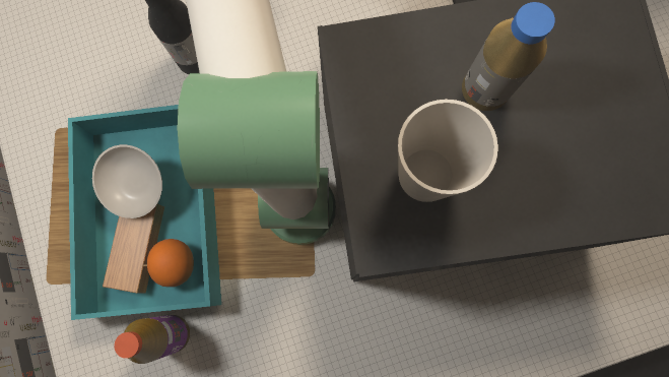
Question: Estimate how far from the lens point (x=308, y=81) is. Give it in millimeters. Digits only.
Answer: 359

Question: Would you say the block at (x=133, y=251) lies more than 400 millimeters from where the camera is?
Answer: yes

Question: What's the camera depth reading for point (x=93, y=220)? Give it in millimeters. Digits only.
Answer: 831

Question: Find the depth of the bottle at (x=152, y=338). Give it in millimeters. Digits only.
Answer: 668

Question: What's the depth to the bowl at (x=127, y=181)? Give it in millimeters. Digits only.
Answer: 801

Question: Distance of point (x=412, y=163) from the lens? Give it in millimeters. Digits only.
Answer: 573

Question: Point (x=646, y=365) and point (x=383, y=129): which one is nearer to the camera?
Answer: point (x=383, y=129)

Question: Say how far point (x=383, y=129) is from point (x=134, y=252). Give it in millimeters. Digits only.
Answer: 436

